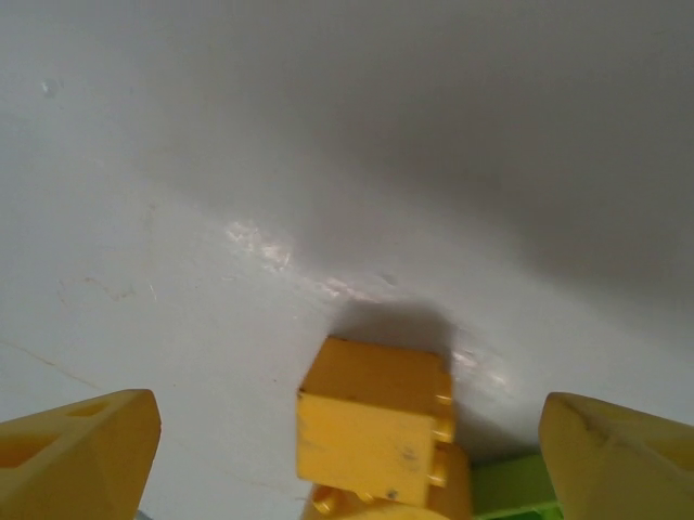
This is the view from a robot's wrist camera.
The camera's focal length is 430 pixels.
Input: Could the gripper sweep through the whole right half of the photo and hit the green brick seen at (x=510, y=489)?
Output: Yes.
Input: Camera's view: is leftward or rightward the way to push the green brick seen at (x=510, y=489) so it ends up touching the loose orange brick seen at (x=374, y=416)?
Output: Leftward.
